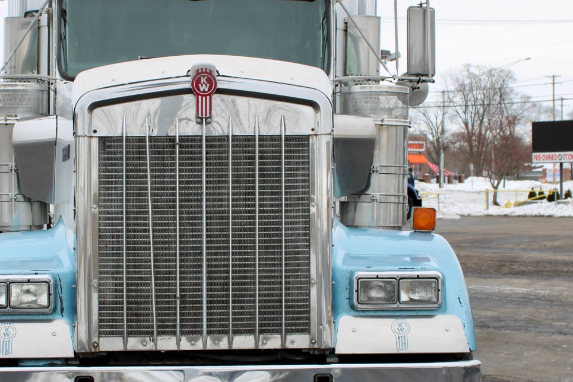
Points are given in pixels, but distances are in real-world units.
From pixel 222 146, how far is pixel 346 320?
0.89 m

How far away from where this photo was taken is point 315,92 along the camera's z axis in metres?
4.33

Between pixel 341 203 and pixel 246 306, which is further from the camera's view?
pixel 341 203

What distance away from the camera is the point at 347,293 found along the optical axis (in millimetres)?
4281

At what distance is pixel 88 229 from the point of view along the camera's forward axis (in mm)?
4108

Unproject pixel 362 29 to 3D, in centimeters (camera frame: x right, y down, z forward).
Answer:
(48, -104, 658)

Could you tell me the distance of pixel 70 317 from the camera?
413 cm

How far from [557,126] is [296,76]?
175ft

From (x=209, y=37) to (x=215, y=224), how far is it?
6.19 ft

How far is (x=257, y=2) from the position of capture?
5894 millimetres

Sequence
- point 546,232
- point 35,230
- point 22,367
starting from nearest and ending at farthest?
point 22,367, point 35,230, point 546,232

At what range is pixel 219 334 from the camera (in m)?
4.18

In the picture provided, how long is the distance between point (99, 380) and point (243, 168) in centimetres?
104

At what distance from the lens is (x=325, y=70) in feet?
19.5

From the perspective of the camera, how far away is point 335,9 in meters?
6.15

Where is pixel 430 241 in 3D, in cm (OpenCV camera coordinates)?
(64, 23, 461)

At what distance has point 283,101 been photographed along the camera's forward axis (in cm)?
429

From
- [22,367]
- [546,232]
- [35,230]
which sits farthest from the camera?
[546,232]

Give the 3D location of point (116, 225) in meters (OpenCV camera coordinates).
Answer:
(-0.70, 0.14, 4.13)

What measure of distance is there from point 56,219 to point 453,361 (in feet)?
6.96

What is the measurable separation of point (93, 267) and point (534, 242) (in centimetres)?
2197

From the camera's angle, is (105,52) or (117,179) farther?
(105,52)

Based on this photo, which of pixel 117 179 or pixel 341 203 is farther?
pixel 341 203
